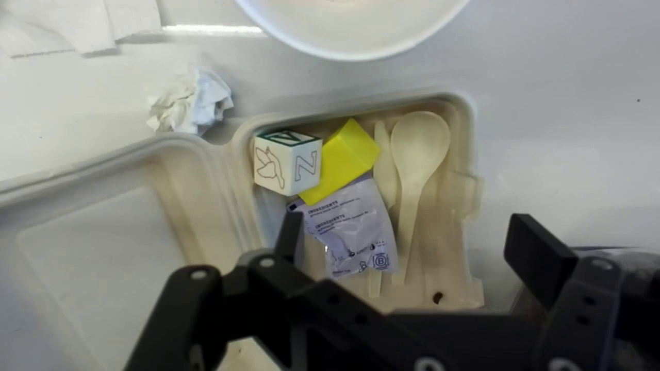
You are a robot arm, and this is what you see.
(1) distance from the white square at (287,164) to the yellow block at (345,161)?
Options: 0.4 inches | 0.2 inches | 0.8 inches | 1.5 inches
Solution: 1.5 inches
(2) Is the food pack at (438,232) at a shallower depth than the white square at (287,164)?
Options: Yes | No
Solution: No
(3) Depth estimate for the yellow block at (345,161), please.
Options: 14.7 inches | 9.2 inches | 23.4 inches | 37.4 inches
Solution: 9.2 inches
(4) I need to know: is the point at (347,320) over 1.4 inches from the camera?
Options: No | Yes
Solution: Yes
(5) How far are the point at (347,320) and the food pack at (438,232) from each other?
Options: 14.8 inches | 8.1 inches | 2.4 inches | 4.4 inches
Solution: 8.1 inches
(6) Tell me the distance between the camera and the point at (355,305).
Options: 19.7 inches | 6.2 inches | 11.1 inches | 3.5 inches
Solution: 3.5 inches
